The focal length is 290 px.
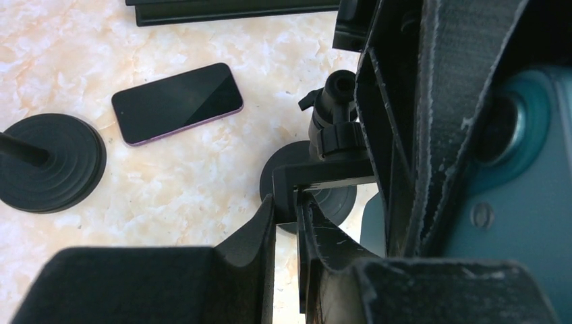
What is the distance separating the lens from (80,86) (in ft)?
1.16

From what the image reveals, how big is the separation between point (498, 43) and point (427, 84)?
0.045ft

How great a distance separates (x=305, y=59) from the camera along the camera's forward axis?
0.40 metres

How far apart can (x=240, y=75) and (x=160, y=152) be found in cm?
14.1

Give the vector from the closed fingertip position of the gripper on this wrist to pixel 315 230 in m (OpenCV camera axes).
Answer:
(0.008, 0.003, -0.054)

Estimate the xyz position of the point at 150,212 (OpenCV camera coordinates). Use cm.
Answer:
(-15.7, 5.6, 32.6)

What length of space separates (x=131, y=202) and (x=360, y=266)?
1.137 feet

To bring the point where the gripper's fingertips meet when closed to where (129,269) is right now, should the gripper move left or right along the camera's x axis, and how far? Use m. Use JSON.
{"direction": "left", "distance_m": 0.018}

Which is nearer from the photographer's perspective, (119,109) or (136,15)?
(119,109)

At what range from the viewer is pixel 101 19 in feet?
1.25

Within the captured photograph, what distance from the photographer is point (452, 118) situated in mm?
61

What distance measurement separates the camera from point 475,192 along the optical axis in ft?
0.20

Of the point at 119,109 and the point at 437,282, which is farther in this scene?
the point at 119,109

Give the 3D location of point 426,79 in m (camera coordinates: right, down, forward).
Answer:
(0.028, -0.017, 0.060)

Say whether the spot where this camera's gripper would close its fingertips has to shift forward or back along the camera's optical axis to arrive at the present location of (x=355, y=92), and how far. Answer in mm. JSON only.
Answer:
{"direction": "back", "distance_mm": 34}

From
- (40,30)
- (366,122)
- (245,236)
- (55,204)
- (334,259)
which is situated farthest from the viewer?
(40,30)

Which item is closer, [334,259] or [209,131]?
[334,259]

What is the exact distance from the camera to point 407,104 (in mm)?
89

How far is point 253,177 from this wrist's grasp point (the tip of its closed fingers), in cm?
20.7

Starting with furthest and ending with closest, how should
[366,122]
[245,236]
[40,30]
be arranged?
[40,30]
[366,122]
[245,236]

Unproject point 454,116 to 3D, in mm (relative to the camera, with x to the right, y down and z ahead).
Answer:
(35, -10, 61)

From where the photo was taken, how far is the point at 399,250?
3.41 inches

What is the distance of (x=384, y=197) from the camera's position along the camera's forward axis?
0.10 meters

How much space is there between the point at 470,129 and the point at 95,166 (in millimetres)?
363

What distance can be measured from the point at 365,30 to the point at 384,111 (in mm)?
31

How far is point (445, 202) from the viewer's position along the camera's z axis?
0.221 feet

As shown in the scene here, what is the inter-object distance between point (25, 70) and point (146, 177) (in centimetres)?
20.2
